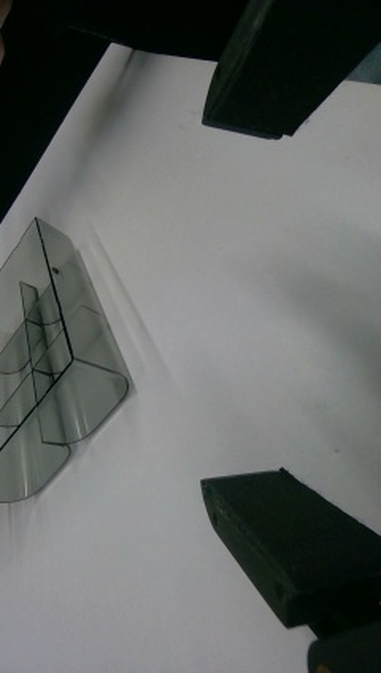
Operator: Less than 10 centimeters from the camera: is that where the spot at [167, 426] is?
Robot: no
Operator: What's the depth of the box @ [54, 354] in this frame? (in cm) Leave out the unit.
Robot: 26.3
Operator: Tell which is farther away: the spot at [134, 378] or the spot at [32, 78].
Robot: spot at [32, 78]
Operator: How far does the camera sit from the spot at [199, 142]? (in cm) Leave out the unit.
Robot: 25.4
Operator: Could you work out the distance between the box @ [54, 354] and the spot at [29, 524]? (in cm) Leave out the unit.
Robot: 11.6
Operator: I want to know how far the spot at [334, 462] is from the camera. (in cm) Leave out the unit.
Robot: 12.3
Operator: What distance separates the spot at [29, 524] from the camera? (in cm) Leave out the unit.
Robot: 22.4
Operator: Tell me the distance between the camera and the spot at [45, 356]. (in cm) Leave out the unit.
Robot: 25.5
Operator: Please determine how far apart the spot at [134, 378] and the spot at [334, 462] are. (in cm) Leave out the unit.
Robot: 12.2
